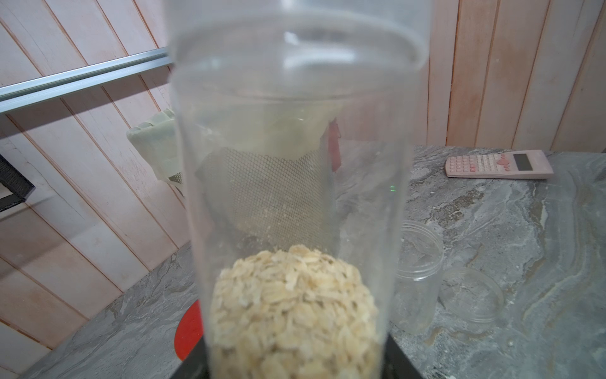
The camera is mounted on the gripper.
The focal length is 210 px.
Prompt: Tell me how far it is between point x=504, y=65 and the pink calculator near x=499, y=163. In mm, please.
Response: approximately 216 mm

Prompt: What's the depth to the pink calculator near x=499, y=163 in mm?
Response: approximately 425 mm

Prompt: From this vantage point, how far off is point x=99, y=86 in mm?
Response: approximately 428 mm

